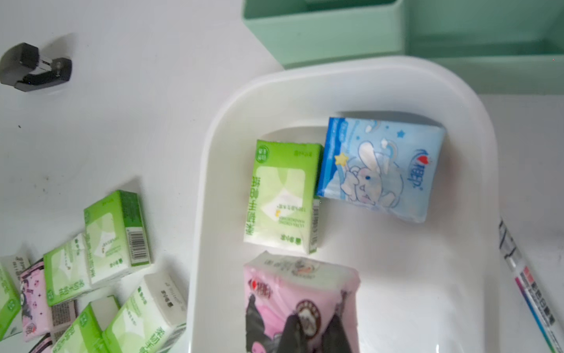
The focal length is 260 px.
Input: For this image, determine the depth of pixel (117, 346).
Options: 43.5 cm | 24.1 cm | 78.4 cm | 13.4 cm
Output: 24.1 cm
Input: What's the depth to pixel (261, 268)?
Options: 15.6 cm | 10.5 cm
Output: 10.5 cm
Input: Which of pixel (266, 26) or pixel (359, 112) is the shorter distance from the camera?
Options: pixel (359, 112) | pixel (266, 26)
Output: pixel (266, 26)
